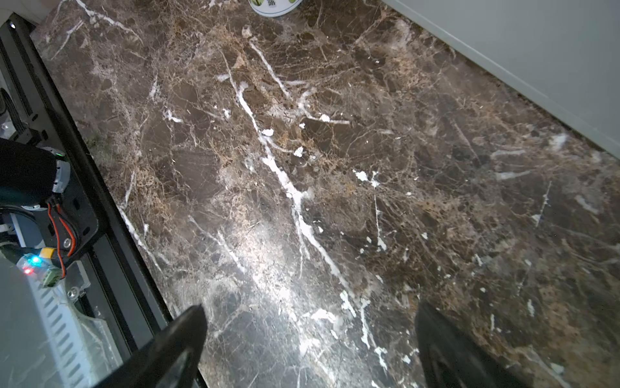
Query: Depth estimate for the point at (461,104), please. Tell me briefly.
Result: About 7.2 in.
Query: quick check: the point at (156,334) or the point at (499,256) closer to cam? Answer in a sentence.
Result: The point at (499,256) is closest.
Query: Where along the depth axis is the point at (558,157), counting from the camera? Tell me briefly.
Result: Maybe 6.4 in.
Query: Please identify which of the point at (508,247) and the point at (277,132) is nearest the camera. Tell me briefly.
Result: The point at (508,247), by the look of it.
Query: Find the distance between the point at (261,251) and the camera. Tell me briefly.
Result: Estimated at 7.9 in.
